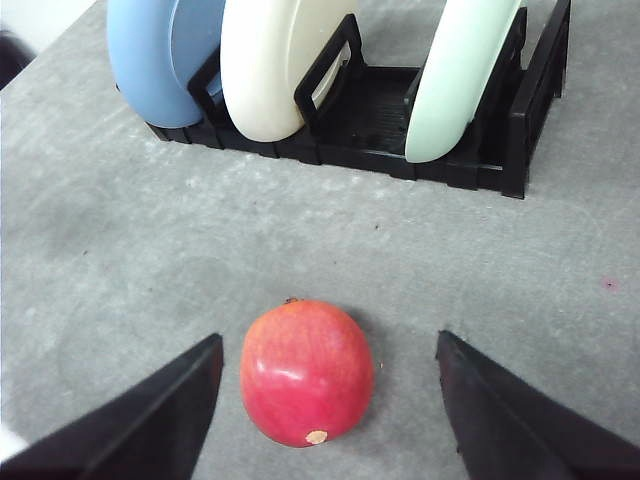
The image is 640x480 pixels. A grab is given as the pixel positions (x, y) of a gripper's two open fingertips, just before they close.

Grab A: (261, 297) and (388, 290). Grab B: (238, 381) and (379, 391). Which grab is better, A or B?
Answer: B

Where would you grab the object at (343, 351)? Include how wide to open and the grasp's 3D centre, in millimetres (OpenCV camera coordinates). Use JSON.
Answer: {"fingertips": [[286, 455], [316, 298]], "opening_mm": 89, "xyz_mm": [-15, 74, 257]}

